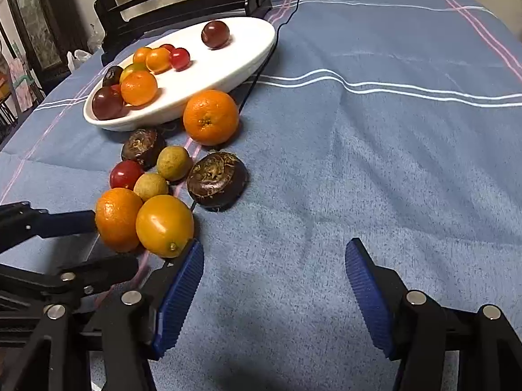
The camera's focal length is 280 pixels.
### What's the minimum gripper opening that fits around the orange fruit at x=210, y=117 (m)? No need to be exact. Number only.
0.04

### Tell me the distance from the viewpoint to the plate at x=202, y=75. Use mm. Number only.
309

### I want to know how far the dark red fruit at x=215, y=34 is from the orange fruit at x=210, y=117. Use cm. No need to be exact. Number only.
20

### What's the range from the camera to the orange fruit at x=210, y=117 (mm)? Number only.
203

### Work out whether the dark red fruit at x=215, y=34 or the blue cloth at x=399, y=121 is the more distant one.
dark red fruit

